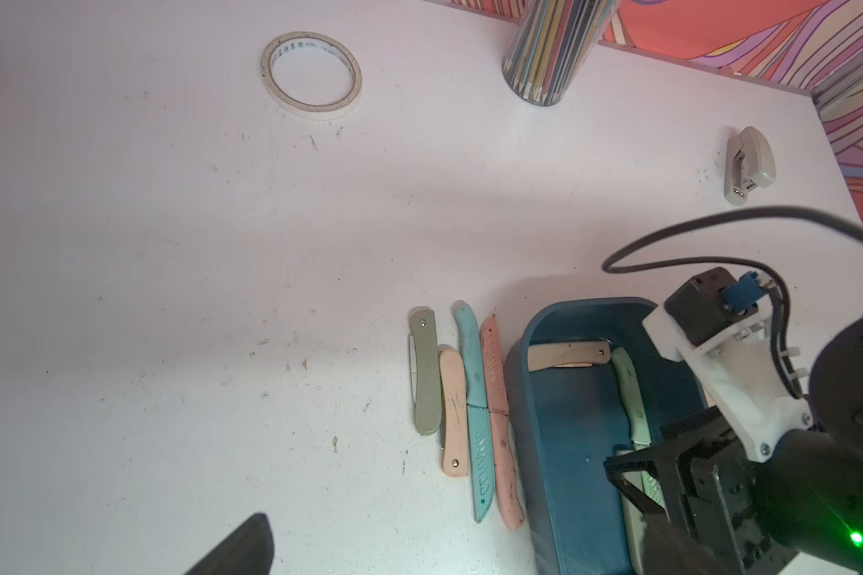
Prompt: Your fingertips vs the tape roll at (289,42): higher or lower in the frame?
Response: lower

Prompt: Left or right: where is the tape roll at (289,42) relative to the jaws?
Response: left

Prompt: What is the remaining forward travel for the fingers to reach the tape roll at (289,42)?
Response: 376 mm

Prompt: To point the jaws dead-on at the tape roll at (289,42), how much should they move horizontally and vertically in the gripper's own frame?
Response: left: 156 mm and up: 156 mm

